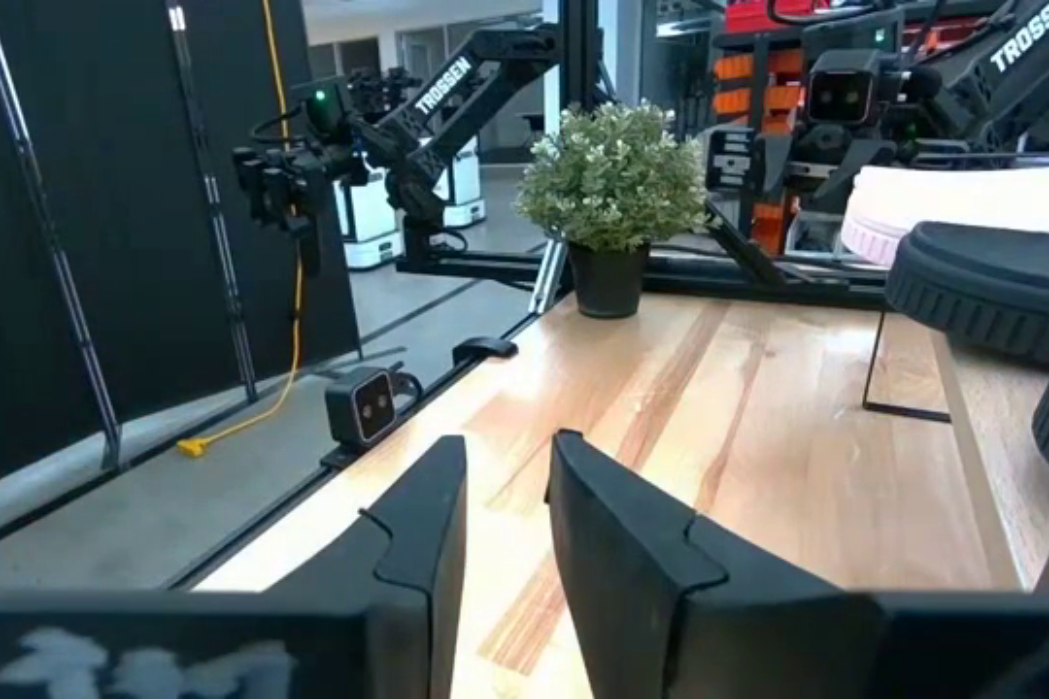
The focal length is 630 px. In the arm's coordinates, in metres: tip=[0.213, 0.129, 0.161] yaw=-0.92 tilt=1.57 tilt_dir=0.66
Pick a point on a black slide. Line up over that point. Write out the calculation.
Black slide: at (987, 282)
Spot straight below the gripper: below the picture
Error right in the picture ≈ 0.158 m
Error up in the picture ≈ 0.092 m
Picture right, in the arm's axes = (cos(yaw), sin(yaw)) = (cos(-0.92), sin(-0.92)) = (0.606, -0.796)
Picture up, in the arm's axes = (-sin(yaw), cos(yaw)) = (0.796, 0.606)
Move = error right × picture right + error up × picture up = 0.158 × (0.606, -0.796) + 0.092 × (0.796, 0.606) = (0.169, -0.070) m
Goal = tip + move = (0.213, 0.129) + (0.169, -0.070) = (0.382, 0.059) m
Length of the move = √(0.169² + (-0.070)²) = 0.183 m
Already lined up (within 0.02 m)? 0.183 ≥ 0.02, so no
